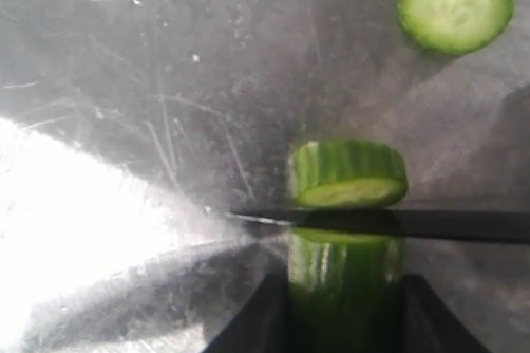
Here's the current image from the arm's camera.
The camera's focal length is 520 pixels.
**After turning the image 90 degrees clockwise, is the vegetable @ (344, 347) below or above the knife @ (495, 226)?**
above

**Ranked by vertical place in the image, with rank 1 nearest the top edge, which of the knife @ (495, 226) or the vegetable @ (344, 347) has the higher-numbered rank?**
the vegetable

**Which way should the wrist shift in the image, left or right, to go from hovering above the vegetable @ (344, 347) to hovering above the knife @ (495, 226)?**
right

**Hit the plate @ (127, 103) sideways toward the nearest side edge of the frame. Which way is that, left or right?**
left

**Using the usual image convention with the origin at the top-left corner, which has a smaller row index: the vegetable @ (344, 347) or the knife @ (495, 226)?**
the knife

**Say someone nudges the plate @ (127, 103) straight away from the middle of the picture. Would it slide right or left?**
left

